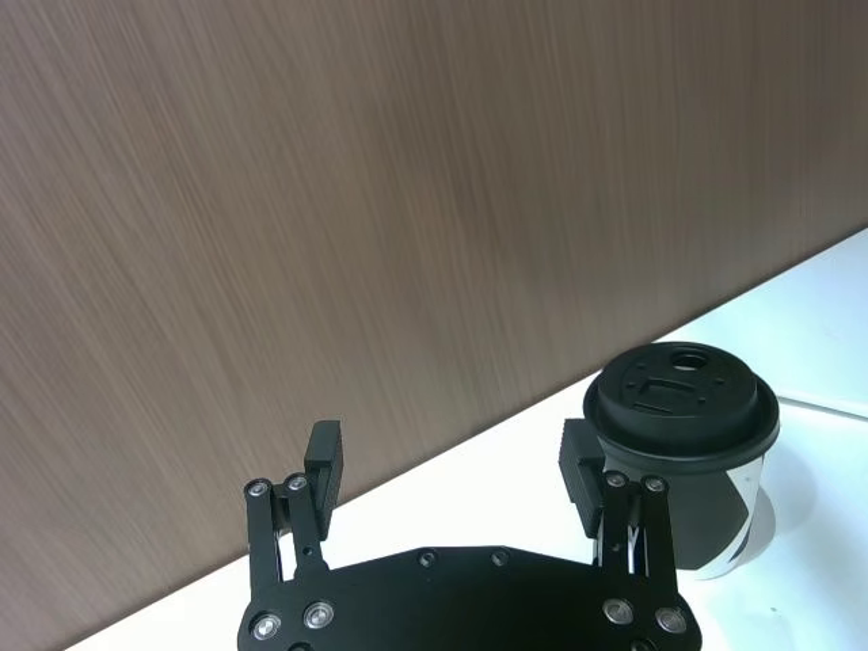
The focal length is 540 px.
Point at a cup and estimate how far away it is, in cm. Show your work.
Position in the image: (680, 412)
Edges: (631, 350), (752, 517)
Span in pixels = sqrt((752 - 631)**2 + (517 - 350)**2) = 206 px
Physical span ~ 9.9 cm
Depth = focal length * physical span / span in pixels = 540 * 9.9 / 206 = 26.0 cm
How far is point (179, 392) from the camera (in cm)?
33.5
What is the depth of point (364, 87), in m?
0.327
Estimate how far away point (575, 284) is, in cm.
44.3
